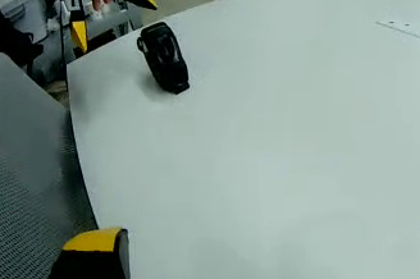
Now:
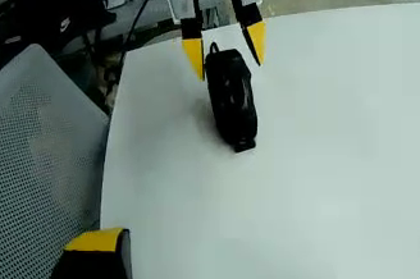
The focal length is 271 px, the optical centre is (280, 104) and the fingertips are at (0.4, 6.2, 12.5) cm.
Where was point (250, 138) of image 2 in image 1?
[184, 81]
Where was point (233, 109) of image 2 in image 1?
[168, 60]
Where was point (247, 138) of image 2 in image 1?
[182, 81]
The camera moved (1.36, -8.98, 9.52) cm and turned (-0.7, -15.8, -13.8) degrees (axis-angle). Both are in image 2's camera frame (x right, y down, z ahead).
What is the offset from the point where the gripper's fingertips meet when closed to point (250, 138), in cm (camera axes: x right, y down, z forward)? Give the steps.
Match in image 1: (184, 81)
Lens distortion: small
Corrected for the turn = (184, 81) rotated by (0.7, 15.8, 13.8) degrees = (270, 67)
Parallax in y = 67 - 138 = -71 px
Pixels from centre = 67 - 104 = -37 px
Depth = (focal length * move down - pixels from centre * move ahead) / parallax = (271 * (-8.98) - (-37) * 9.52) / (-71) = (-2433.58 - (-352.24)) / (-71) = -2081.34 / (-71) = 29.3 cm
Right of the camera = (x - centre x) * depth / focal length = (250 - 280) * 29.3 / 271 = -3.2 cm
Down from the camera = (y - centre y) * depth / focal length = (138 - 104) * 29.3 / 271 = 3.7 cm
From the fingertips = (right, down, depth) - fingertips = (-3.2, 3.7, 29.3) - (0.4, 6.2, 12.5) = (-3.6, -2.5, 16.8) cm
If I closed now, would that point be between the fingertips? no
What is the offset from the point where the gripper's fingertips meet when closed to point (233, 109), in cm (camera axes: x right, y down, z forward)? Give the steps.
Match in image 1: (168, 60)
Lens distortion: large, but it has little effect on this depth
Corrected for the turn = (168, 60) rotated by (0.7, 15.8, 13.8) degrees = (260, 44)
Parallax in y = 44 - 109 = -65 px
Pixels from centre = 44 - 104 = -60 px
Depth = (focal length * move down - pixels from centre * move ahead) / parallax = (271 * (-8.98) - (-60) * 9.52) / (-65) = (-2433.58 - (-571.2)) / (-65) = -1862.38 / (-65) = 28.7 cm
Right of the camera = (x - centre x) * depth / focal length = (233 - 280) * 28.7 / 271 = -5.0 cm
Down from the camera = (y - centre y) * depth / focal length = (109 - 104) * 28.7 / 271 = 0.5 cm
From the fingertips = (right, down, depth) - fingertips = (-5.0, 0.5, 28.7) - (0.4, 6.2, 12.5) = (-5.4, -5.7, 16.2) cm
If I closed now, would that point be between the fingertips? no
